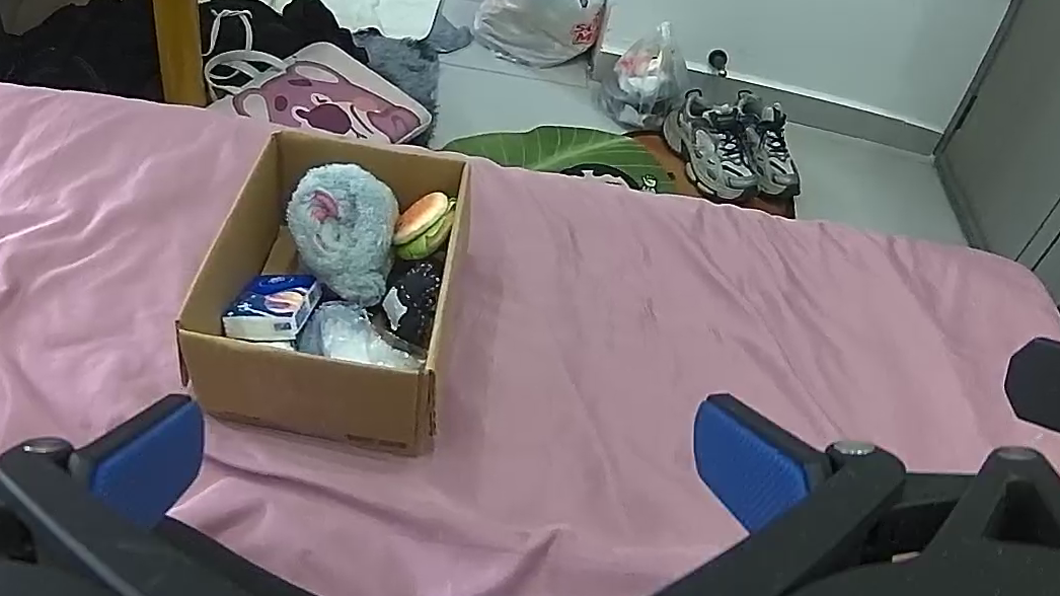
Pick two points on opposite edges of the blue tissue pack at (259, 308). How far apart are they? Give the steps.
Actual size ≈ 5.8 cm
Opposite edges: (229, 307), (314, 310)
Apparent size = √((314 − 229)² + (310 − 307)²) = 85 px
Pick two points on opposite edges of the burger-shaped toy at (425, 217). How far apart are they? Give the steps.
Actual size ≈ 5.1 cm
Opposite edges: (412, 259), (434, 191)
Apparent size = √((434 − 412)² + (259 − 191)²) = 71 px
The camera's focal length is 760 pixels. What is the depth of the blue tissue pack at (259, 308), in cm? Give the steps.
Distance from the camera = focal length × actual size / apparent size = 760 × 5.8 / 85 = 51.9 cm
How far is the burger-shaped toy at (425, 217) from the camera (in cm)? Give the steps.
Distance from the camera = focal length × actual size / apparent size = 760 × 5.1 / 71 = 54.6 cm
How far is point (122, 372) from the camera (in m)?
0.50
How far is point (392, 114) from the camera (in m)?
1.35
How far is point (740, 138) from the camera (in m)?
1.40
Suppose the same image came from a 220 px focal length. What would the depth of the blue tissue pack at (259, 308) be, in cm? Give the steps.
Distance from the camera = focal length × actual size / apparent size = 220 × 5.8 / 85 = 15.0 cm
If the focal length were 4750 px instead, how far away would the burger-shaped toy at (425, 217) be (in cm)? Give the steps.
Distance from the camera = focal length × actual size / apparent size = 4750 × 5.1 / 71 = 341.2 cm
